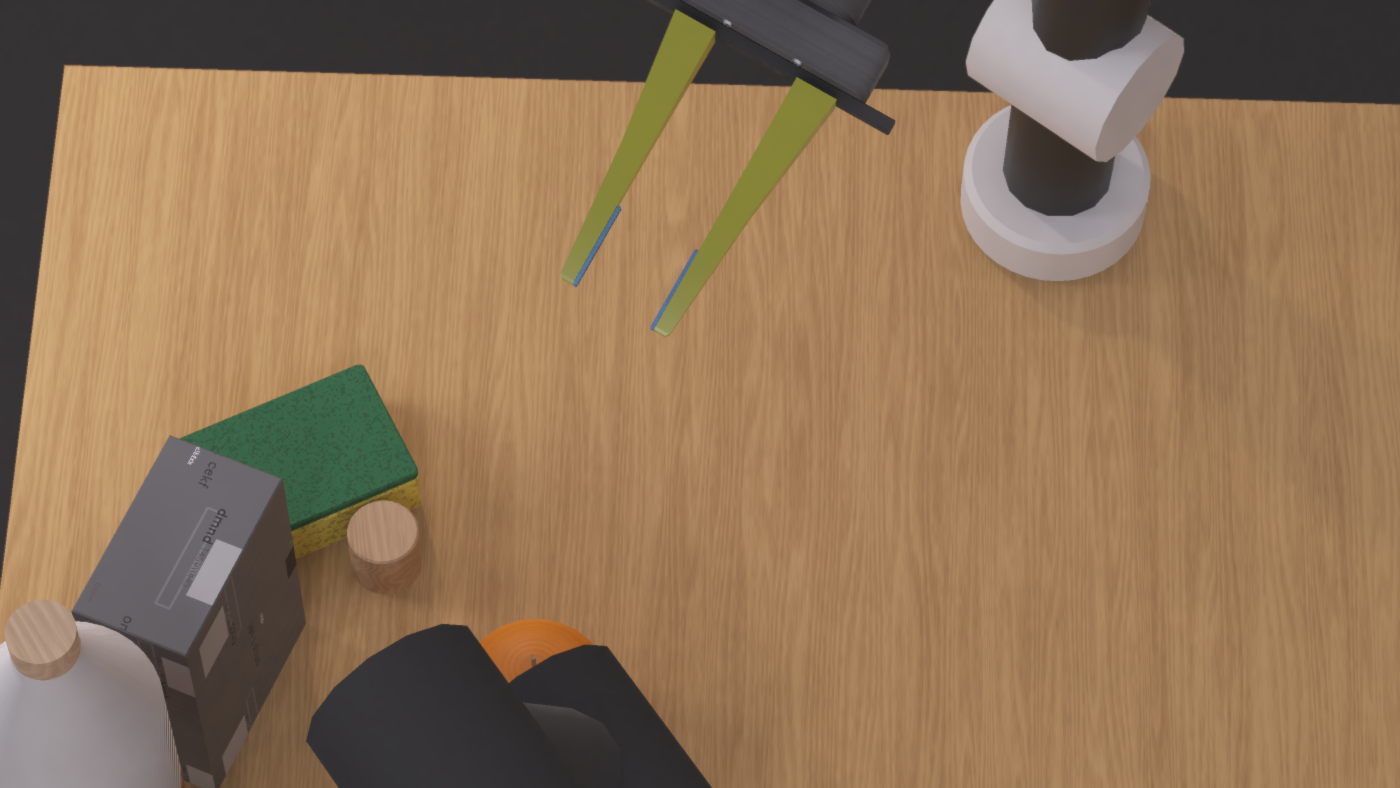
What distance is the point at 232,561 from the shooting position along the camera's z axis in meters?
1.985

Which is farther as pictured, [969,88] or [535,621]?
[969,88]

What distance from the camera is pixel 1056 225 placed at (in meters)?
2.220

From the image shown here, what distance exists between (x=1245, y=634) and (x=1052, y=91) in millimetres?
290

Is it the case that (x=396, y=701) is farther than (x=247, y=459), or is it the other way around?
(x=247, y=459)

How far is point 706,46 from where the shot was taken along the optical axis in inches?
71.35

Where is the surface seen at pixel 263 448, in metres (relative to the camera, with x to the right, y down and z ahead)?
(-0.220, 0.027, 2.148)

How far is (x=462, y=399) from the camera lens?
2206 mm

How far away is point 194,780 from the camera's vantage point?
209.2 centimetres

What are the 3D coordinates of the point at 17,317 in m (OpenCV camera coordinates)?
(-0.479, -0.054, 3.000)

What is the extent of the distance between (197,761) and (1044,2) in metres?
0.555

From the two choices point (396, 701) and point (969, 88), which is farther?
point (969, 88)

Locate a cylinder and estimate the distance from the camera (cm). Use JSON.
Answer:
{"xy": [384, 547], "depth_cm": 212.3}

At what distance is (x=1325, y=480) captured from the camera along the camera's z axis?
7.174ft

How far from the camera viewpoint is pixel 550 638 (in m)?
2.063

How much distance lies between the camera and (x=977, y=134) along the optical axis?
225.0 centimetres

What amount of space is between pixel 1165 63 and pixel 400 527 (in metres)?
0.446

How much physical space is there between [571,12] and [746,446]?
0.994m
